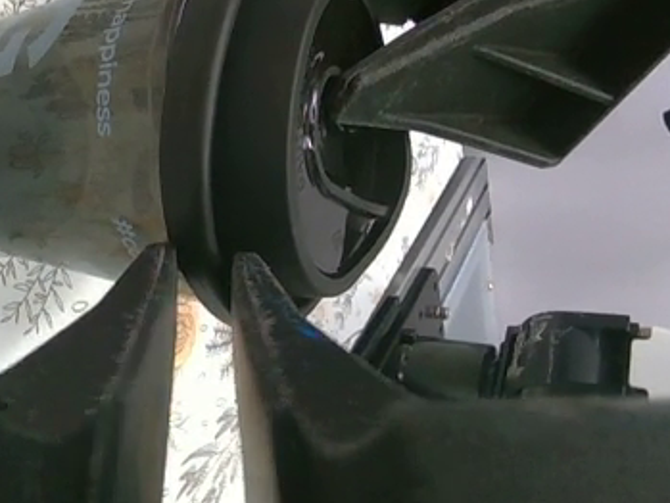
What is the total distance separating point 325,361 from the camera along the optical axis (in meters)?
0.092

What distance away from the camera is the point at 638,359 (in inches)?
18.45

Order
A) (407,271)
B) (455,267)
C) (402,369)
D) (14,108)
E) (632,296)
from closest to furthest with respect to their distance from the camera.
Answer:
(14,108) < (402,369) < (407,271) < (455,267) < (632,296)

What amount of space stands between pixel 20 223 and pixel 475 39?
0.366ft

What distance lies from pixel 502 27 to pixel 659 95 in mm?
563

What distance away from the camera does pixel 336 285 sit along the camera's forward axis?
163mm

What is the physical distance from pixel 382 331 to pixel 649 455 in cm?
49.5

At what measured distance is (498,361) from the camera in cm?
50.7

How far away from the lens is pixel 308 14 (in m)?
0.138

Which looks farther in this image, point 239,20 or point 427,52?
point 427,52

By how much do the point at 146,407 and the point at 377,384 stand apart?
0.113 ft

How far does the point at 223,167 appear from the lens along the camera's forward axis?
0.448 feet

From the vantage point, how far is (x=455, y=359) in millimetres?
511

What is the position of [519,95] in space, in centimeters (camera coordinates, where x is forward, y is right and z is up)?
(19.7, 4.6, 4.0)

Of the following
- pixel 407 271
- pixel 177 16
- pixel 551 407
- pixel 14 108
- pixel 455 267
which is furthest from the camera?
pixel 455 267

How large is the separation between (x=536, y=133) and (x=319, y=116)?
7.2cm

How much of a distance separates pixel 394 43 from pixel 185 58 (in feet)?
0.175

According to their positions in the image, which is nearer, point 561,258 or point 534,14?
point 534,14

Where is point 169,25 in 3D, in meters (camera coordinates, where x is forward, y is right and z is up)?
(0.133, -0.030, 0.041)

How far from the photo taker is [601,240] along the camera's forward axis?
2.498ft

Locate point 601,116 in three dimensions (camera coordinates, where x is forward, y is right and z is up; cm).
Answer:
(20.5, 6.8, 3.5)

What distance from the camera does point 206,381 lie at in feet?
1.051

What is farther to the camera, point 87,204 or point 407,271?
point 407,271
